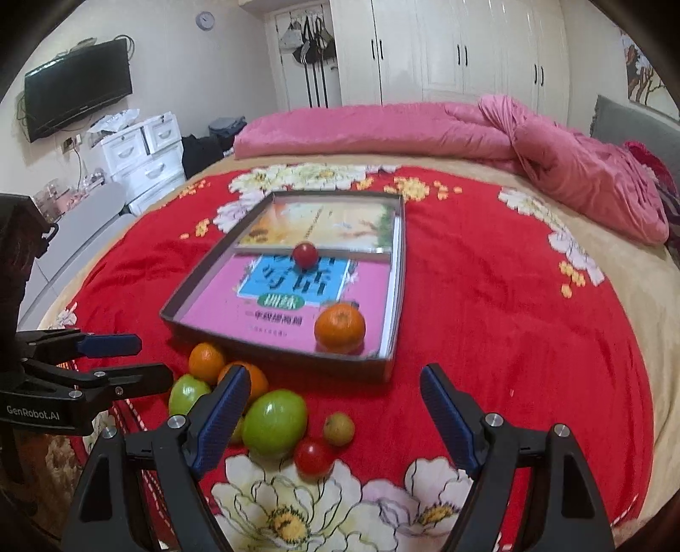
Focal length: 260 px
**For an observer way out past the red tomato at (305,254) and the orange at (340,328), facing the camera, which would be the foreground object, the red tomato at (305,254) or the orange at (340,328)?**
the red tomato

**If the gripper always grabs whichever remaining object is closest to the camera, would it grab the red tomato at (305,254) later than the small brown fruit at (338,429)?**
yes

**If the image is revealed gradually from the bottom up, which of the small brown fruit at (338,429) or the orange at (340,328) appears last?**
the orange

